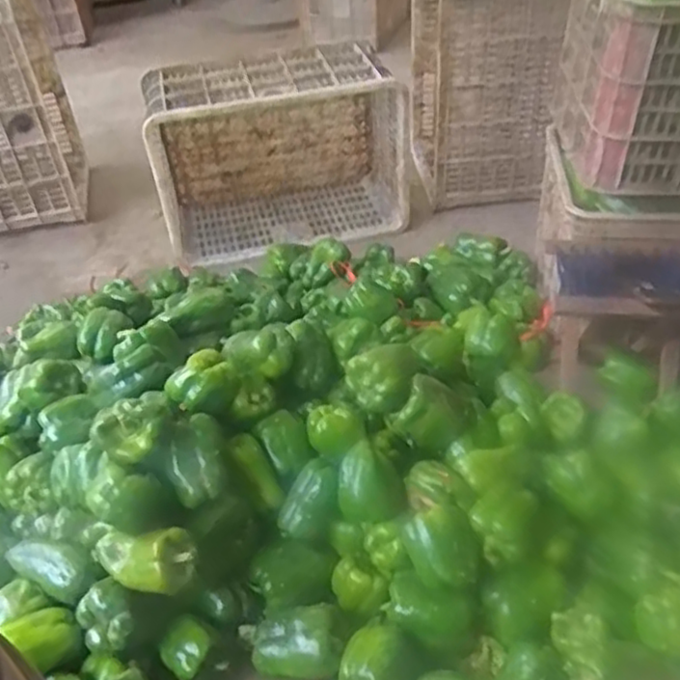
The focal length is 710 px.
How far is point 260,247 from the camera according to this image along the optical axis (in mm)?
1792

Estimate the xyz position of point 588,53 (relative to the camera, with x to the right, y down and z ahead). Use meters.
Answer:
(0.423, -0.487, 1.207)

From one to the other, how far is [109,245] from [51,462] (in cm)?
106.1

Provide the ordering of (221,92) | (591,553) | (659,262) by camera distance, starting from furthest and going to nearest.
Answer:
1. (221,92)
2. (659,262)
3. (591,553)

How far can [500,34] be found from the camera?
1.713 m

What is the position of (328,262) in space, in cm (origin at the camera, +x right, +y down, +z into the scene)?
(-2.4, -16.0, 146.8)

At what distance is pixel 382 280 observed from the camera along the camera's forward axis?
1445 mm

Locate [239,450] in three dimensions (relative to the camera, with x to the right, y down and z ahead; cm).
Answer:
(-13.5, 15.0, 95.1)

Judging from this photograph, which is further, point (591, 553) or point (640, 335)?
point (640, 335)

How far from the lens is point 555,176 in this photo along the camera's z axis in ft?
4.592

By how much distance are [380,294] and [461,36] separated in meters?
0.728

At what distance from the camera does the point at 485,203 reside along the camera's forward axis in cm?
194.5

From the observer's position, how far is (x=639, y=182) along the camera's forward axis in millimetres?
1176

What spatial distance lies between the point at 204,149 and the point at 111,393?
43.28 inches

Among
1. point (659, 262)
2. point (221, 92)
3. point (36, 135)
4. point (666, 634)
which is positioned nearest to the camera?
point (666, 634)

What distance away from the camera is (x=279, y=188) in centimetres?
209.1

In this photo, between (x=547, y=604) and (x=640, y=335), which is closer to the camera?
(x=547, y=604)

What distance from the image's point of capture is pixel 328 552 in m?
0.963

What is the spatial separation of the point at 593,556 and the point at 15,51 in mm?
1637

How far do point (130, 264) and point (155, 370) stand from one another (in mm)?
899

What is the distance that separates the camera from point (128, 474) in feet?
2.813

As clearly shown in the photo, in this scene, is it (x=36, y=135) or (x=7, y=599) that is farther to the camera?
(x=36, y=135)

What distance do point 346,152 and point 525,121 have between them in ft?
1.676
